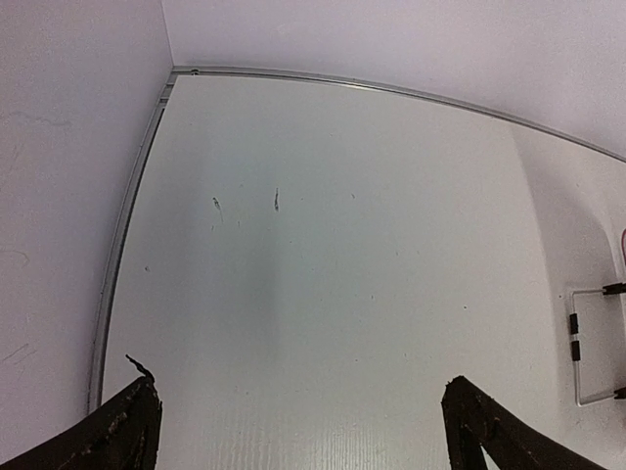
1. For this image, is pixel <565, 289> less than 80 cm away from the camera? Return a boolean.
true
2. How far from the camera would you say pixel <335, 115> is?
40.8 cm
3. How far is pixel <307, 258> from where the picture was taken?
32.6 cm
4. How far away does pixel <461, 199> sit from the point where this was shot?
37.6 cm
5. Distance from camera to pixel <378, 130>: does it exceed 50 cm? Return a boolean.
false
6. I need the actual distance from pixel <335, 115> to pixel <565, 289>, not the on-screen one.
38.5 cm
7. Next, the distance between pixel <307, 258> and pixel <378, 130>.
19.5 cm
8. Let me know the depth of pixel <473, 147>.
41.6 cm
